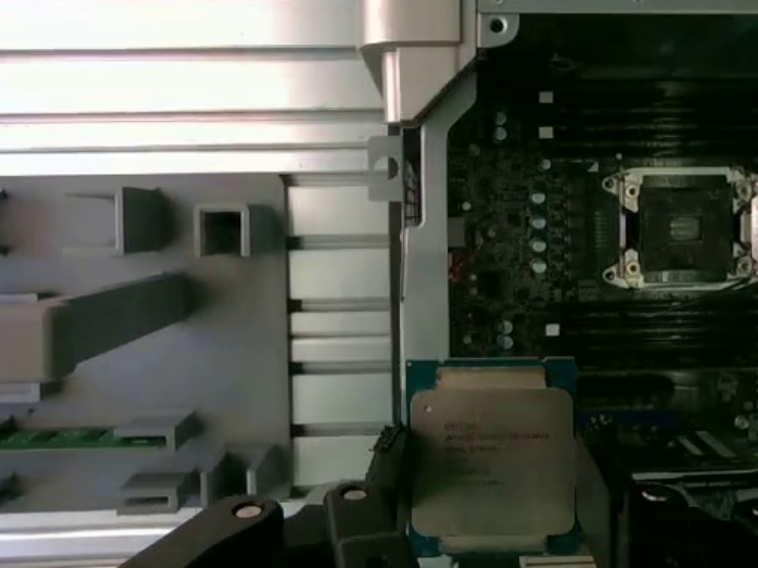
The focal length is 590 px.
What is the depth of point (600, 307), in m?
0.361
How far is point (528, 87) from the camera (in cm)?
35.9
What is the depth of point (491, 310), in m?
0.359
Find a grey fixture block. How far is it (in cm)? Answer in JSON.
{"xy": [139, 210], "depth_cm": 34.2}
